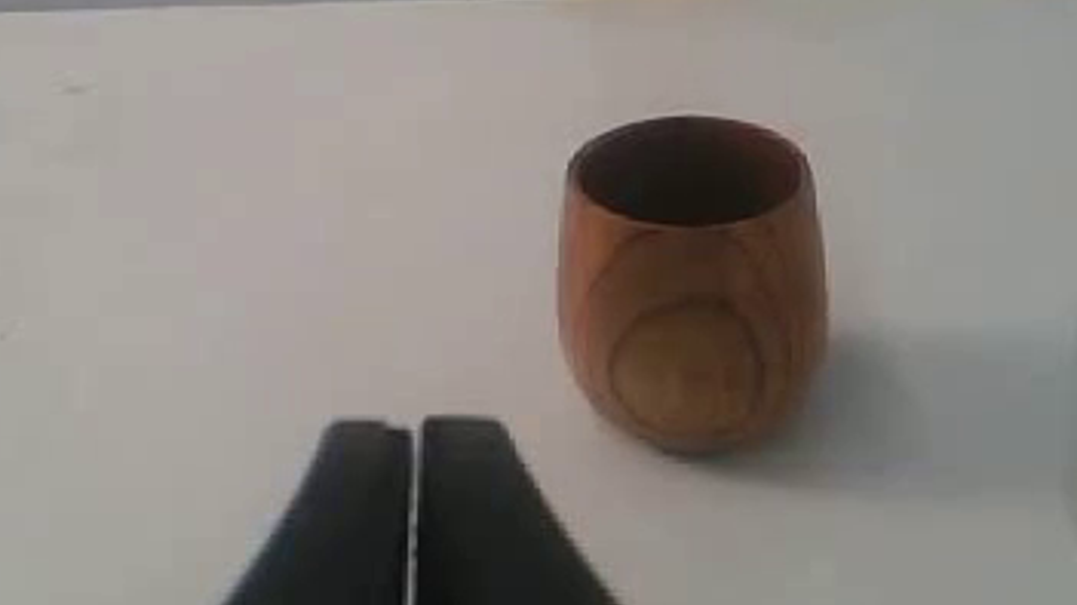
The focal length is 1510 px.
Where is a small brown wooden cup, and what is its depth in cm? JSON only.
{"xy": [688, 259], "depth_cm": 38.7}
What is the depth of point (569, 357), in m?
0.43
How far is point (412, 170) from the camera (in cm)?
59.3
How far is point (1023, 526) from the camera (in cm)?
38.8
